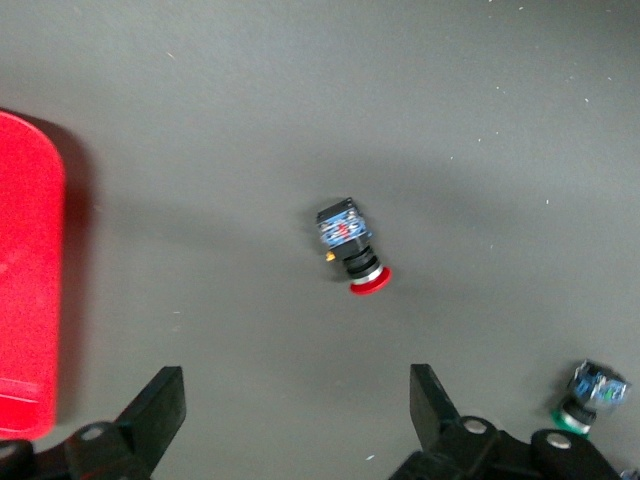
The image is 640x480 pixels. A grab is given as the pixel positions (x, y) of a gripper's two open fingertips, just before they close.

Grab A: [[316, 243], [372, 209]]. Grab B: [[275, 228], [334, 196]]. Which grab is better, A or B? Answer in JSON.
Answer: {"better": "A", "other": "slips"}

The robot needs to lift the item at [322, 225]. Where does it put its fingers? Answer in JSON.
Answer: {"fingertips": [[323, 256], [383, 228]]}

